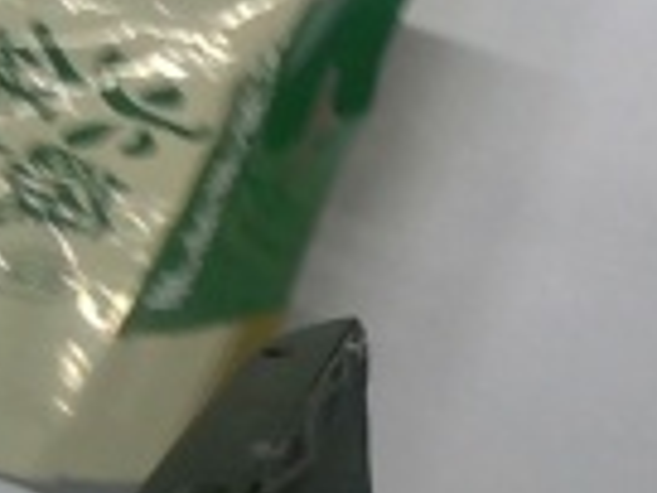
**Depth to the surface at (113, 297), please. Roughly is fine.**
203 mm

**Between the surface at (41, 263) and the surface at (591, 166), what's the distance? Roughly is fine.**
104 mm

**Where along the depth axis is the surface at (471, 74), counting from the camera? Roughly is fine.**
225 mm

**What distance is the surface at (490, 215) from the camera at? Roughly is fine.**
200 mm

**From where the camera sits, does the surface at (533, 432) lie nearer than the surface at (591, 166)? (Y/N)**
Y

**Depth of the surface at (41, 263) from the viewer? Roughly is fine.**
206 mm

